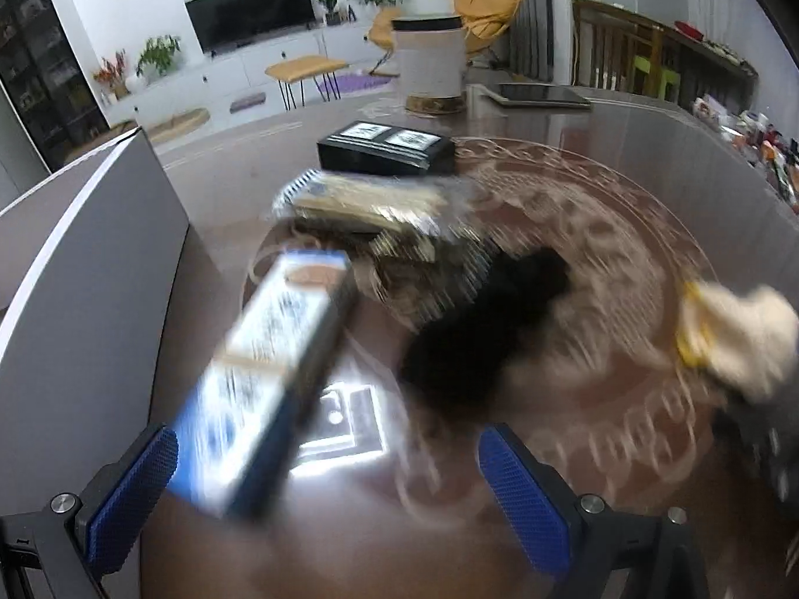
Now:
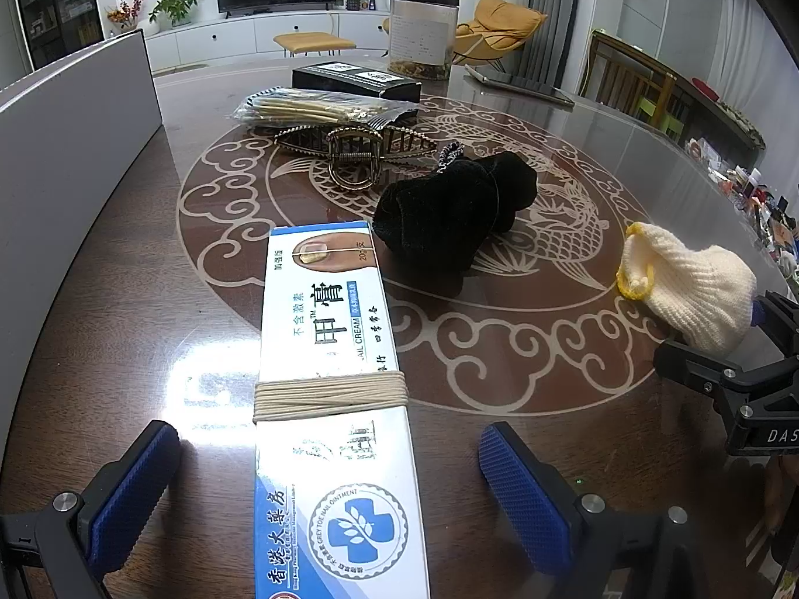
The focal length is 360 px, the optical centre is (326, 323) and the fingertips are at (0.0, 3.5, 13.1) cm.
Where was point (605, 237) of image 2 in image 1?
[663, 293]
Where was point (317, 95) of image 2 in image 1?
[360, 185]
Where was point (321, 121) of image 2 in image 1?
[378, 227]
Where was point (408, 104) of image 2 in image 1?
[464, 184]
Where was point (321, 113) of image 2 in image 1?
[377, 218]
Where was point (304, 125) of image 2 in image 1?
[356, 229]
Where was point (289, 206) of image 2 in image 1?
[363, 335]
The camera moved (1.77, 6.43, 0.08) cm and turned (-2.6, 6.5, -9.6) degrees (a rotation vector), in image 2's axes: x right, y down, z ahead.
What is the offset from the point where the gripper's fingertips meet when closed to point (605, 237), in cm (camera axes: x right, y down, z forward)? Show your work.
Same point in image 1: (663, 293)
Lens distortion: too large to triangulate
Depth ≈ 18.3 cm
Right of the camera ≈ 18.8 cm
Down from the camera ≈ -5.8 cm
Offset = (right, down, depth) - fingertips = (18.8, -5.8, 18.3) - (0.0, 3.5, 13.1) = (18.8, -9.3, 5.2) cm
Between the fingers? no
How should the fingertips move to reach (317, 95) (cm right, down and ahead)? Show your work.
Same point in image 1: (360, 185)
Lens distortion: too large to triangulate
Depth ≈ 21.2 cm
Right of the camera ≈ -0.6 cm
Down from the camera ≈ -15.6 cm
Offset = (right, down, depth) - fingertips = (-0.6, -15.6, 21.2) - (0.0, 3.5, 13.1) = (-0.6, -19.1, 8.1) cm
Between the fingers? no
